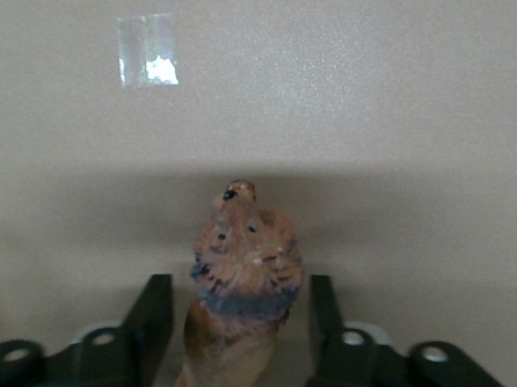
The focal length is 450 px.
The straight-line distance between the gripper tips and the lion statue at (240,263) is 59 mm.
